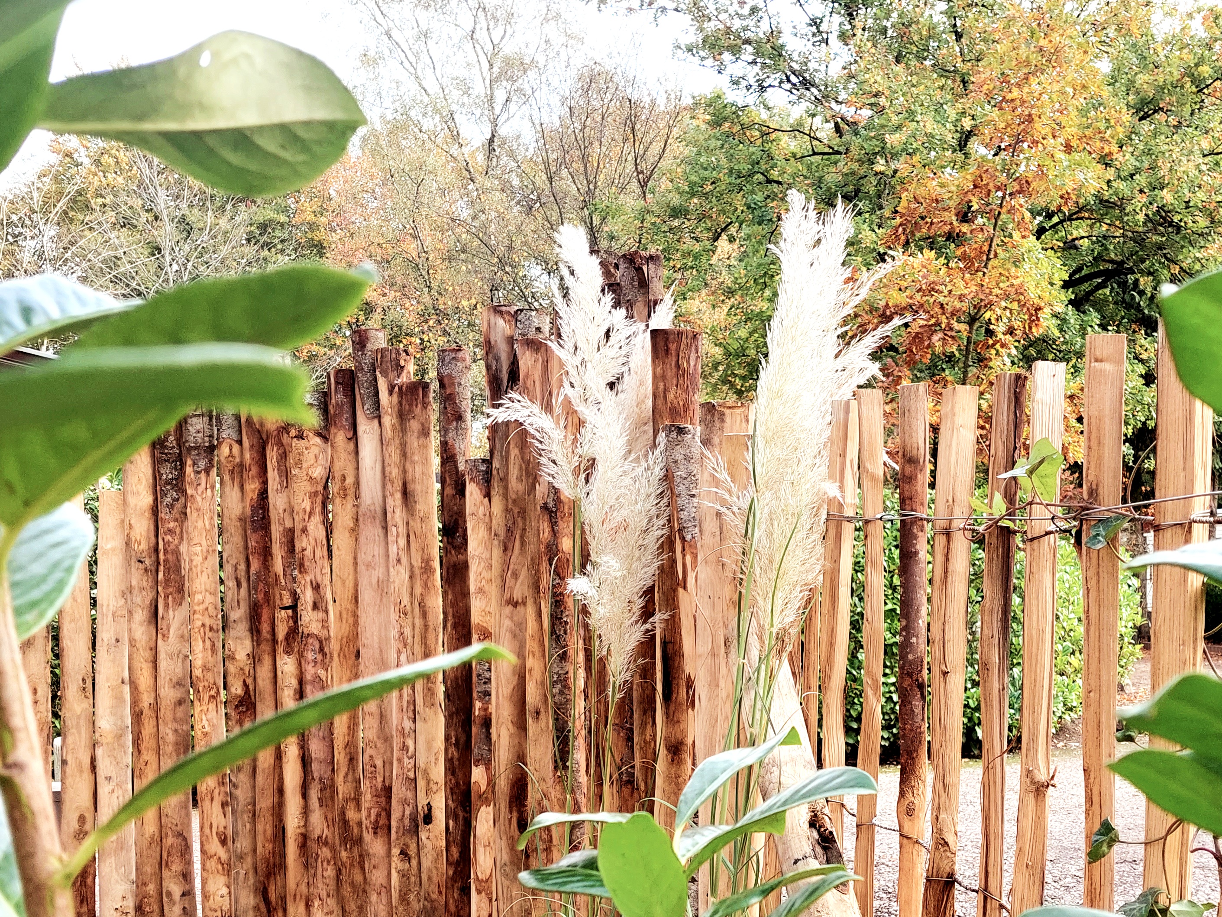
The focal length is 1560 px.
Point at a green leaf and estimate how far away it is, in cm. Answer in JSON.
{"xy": [268, 737], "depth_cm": 43.6}
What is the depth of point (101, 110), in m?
0.45
